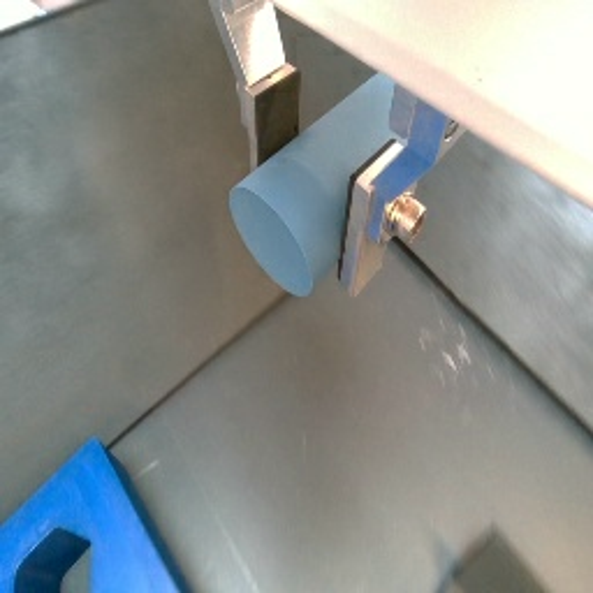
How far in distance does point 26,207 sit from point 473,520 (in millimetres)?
345

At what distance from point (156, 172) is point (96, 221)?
50mm

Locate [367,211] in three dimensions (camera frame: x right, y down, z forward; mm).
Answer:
(24, -20, 113)

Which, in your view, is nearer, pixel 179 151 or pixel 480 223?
pixel 179 151

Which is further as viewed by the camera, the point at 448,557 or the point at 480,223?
the point at 480,223

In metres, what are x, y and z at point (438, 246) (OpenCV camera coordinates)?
(0.141, -0.037, 0.342)

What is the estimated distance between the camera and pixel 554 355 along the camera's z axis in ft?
0.963

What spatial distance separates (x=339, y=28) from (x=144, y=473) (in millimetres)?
263

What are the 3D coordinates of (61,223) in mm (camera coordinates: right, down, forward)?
(-154, -38, 242)

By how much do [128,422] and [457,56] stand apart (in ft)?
0.916

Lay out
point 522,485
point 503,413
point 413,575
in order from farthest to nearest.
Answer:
point 503,413
point 522,485
point 413,575

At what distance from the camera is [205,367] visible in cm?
30.6

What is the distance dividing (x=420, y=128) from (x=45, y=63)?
245 mm

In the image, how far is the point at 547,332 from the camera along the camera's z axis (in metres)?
0.296

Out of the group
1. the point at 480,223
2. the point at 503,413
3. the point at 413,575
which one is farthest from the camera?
the point at 480,223

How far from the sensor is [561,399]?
29.1 cm

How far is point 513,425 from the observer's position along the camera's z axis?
0.291m

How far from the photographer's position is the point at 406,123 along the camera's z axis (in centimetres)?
10.6

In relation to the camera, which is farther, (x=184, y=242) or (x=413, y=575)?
(x=184, y=242)

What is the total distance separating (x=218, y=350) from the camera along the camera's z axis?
0.308 m

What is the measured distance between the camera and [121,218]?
0.853 ft

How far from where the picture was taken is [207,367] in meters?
0.306
